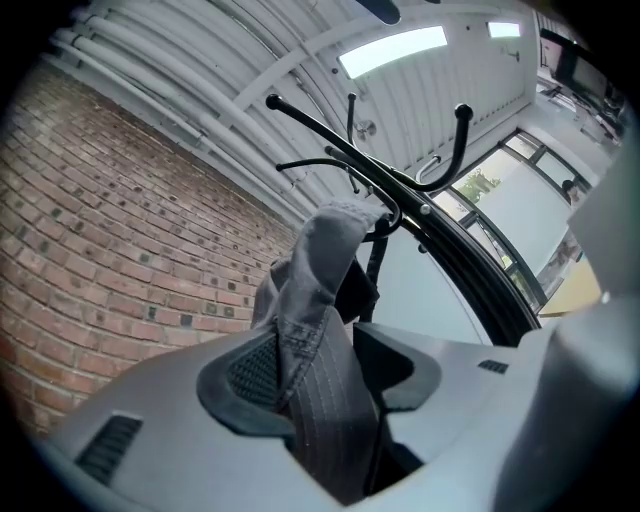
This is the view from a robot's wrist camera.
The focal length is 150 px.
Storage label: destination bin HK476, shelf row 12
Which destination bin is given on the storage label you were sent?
Bin HK476
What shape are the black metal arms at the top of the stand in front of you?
They are curved hooks with rounded tips.
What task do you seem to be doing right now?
I seem to be hanging a grey cap on a black coat rack or taking it off.
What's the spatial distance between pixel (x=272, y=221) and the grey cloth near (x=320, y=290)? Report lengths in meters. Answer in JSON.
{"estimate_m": 1.29}
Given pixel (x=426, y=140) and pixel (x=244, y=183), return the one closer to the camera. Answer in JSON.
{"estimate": "pixel (x=244, y=183)"}
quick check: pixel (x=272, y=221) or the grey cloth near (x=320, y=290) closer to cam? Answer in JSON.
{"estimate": "grey cloth near (x=320, y=290)"}
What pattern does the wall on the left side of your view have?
It has a pattern of reddish brickwork with some darker bricks scattered through it.
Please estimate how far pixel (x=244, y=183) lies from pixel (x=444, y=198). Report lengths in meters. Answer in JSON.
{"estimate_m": 2.72}
